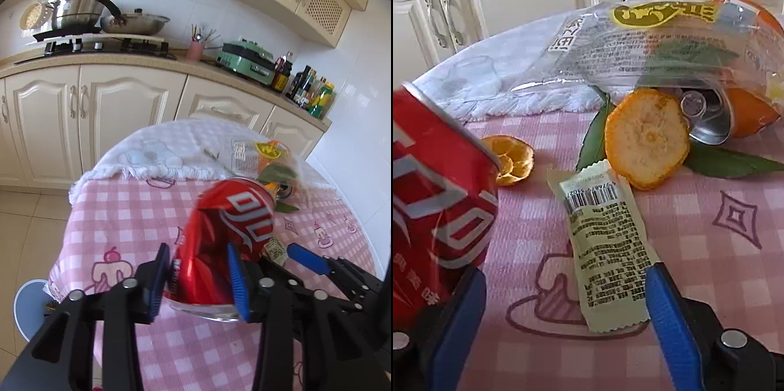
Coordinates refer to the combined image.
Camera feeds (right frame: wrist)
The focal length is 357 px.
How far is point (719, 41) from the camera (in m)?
0.148
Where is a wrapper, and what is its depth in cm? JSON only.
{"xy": [603, 244], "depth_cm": 14.6}
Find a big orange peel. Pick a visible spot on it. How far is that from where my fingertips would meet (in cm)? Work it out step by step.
Where the fingertips would meet: pixel (568, 279), depth ≈ 12.9 cm
Big orange peel: pixel (646, 143), depth ≈ 16.5 cm
Forward = object depth - fingertip depth = 16.5 - 12.9 = 3.6 cm
Right of the fingertips ≈ 3.7 cm
Down from the fingertips ≈ -5.4 cm
Straight-line distance = sqrt(forward^2 + right^2 + down^2) = sqrt(3.6^2 + 3.7^2 + (-5.4)^2) = 7.5 cm
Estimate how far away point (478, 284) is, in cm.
11.0
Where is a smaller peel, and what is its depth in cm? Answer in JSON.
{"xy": [514, 161], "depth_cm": 19.2}
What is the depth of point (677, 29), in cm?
15.6
